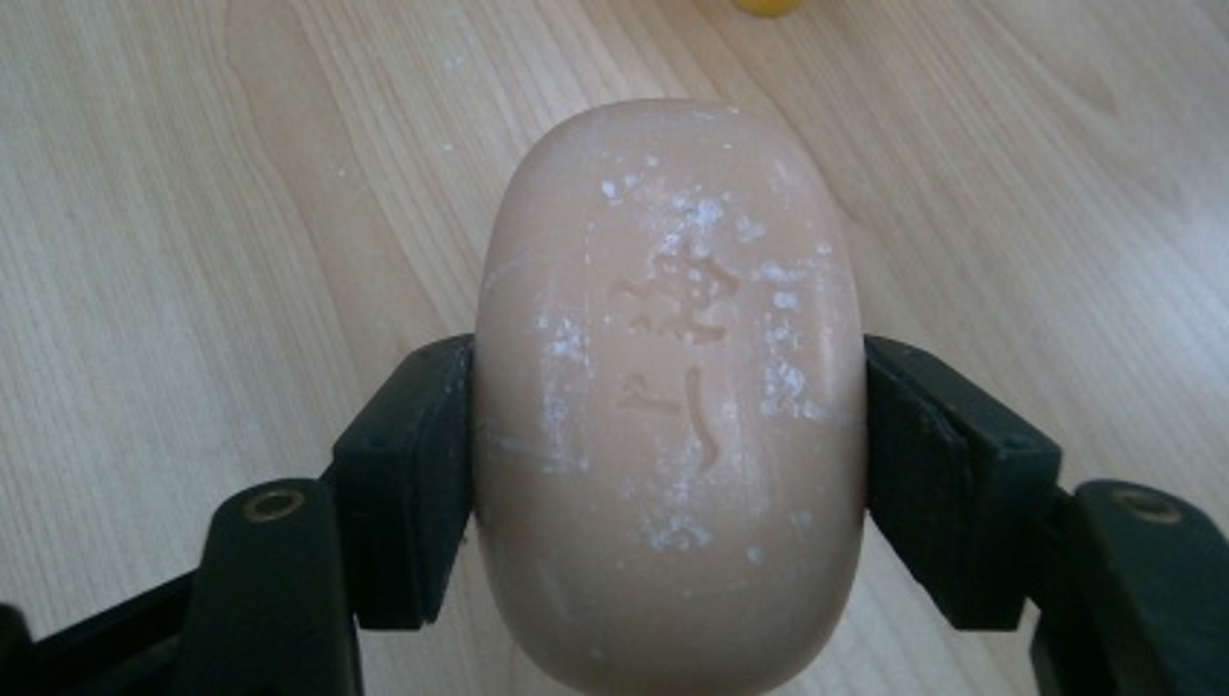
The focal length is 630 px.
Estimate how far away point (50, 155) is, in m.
0.166
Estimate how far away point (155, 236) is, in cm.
16.2
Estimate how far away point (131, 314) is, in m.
0.158
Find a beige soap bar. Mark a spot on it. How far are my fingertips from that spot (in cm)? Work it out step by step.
Where the fingertips would meet: at (662, 396), depth ~ 11.2 cm
Beige soap bar: at (671, 381), depth ~ 7.2 cm
Ahead = object depth - fingertip depth = 7.2 - 11.2 = -4.0 cm
Right of the fingertips ~ -0.2 cm
Down from the fingertips ~ -0.5 cm
Distance = sqrt(ahead**2 + right**2 + down**2) = sqrt((-4.0)**2 + (-0.2)**2 + (-0.5)**2) = 4.0 cm
